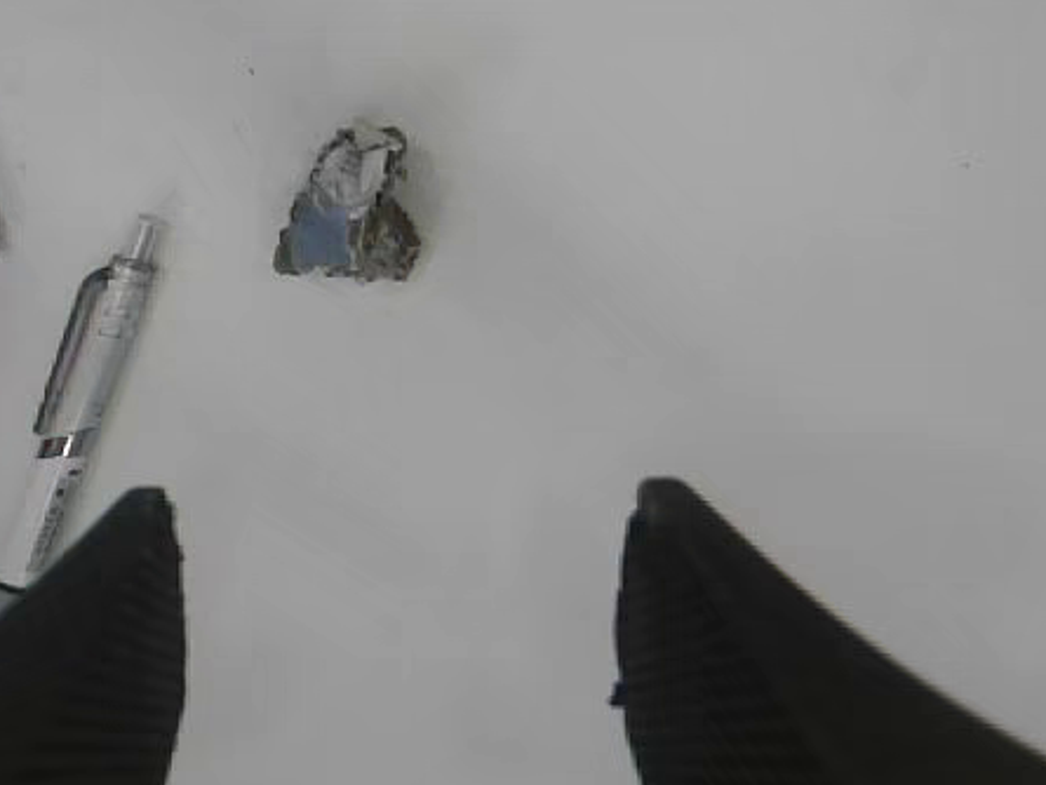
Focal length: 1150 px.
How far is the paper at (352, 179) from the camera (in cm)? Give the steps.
Physical span ≈ 3.6 cm
Opposite edges: (345, 277), (357, 125)
Span in the image = sqrt((357 - 345)^2 + (277 - 125)^2) = 152 px
Distance from the camera = focal length * physical span / span in the image = 1150 * 3.6 / 152 = 27.2 cm
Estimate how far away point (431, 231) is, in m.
0.29
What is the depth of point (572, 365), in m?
0.29
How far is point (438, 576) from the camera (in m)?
0.29
